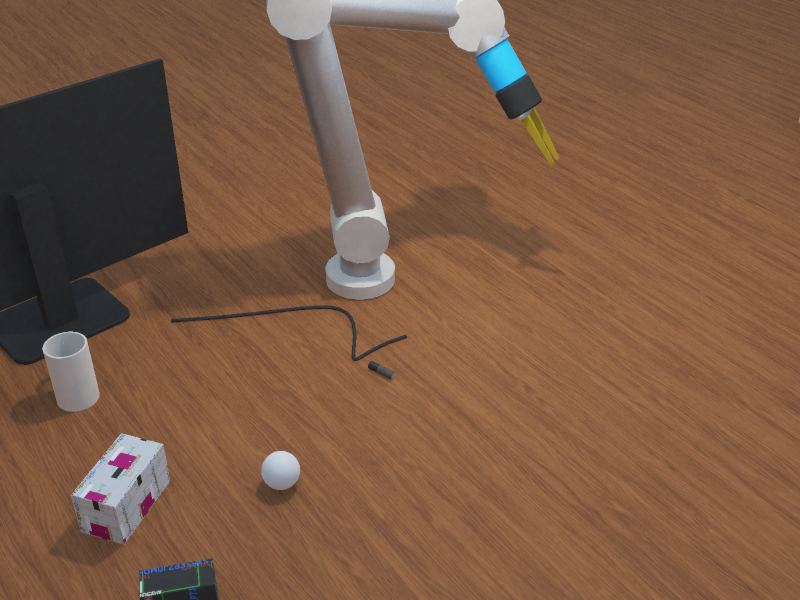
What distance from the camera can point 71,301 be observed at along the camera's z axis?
1.772 metres

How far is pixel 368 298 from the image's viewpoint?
185.7 centimetres

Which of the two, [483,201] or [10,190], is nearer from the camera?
[10,190]

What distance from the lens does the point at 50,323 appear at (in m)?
1.762

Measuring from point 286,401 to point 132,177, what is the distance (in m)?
0.505

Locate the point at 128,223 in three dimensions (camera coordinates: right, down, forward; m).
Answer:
(-0.496, -0.140, 1.813)

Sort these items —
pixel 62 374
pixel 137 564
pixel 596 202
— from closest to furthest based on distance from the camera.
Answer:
1. pixel 137 564
2. pixel 62 374
3. pixel 596 202

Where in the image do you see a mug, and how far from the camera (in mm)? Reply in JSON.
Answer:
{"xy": [71, 371], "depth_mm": 1565}

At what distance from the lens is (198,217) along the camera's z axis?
2103 mm

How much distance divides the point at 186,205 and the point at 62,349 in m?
0.608

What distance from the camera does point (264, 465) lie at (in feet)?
4.759

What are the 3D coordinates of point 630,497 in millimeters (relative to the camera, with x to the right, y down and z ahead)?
(339, 290, 1460)

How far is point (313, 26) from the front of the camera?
1551mm

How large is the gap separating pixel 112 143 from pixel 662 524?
1.096 meters

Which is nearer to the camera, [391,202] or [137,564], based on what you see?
[137,564]

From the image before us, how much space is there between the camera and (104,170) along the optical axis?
5.676 feet

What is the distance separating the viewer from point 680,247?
6.583 feet

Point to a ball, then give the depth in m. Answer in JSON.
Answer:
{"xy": [280, 470], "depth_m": 1.438}

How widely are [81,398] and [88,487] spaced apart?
0.264 meters
